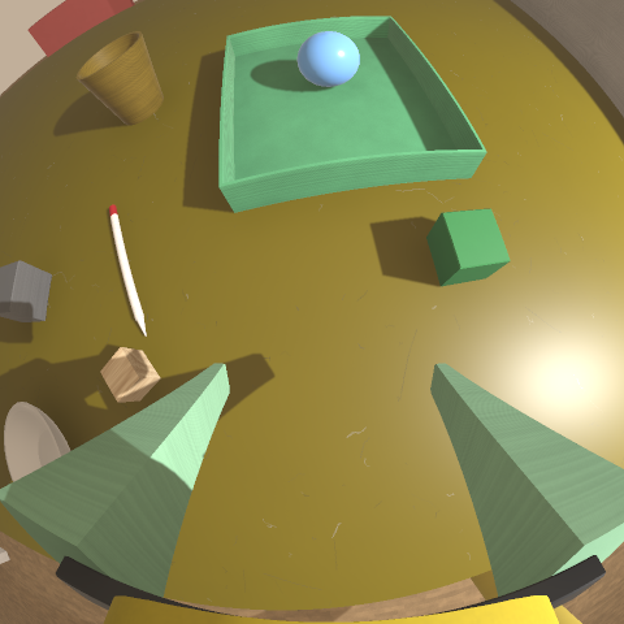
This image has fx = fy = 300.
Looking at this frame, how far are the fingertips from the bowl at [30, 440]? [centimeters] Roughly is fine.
30 centimeters
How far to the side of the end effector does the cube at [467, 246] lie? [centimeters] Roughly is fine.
8 centimeters to the right
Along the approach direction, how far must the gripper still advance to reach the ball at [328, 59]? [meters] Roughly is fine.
0.15 meters
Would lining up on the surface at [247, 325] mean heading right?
no
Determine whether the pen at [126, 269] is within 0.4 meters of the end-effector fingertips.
yes
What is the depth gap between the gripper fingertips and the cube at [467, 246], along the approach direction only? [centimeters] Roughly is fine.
6 centimeters
